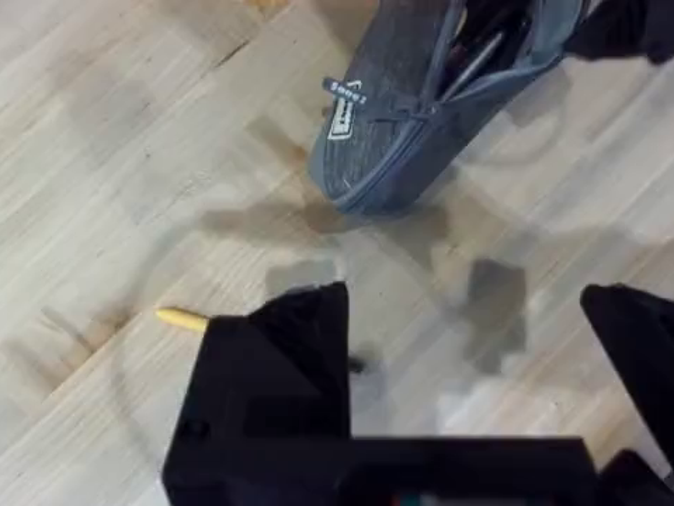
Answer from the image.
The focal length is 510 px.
1. Along the viewing direction, how far away is the surface at x=656, y=453? I need it in m.
0.380
2. Calculate the distance from the surface at x=28, y=120 to the surface at x=166, y=167. I need it in m.
0.096
3. distance from camera to the surface at x=573, y=259? I need it in m.
0.381
4. Distance of the surface at x=664, y=266 from the lens? I need it in m.
0.386
5. what is distance between the surface at x=656, y=453 and the surface at x=478, y=52
I need it in m.
0.324
6. Measure how far the surface at x=184, y=193 and the surface at x=664, y=266 are from each other. I need it in m.
0.363
7. Give me the depth of the surface at x=478, y=52. I need it in m.
0.342
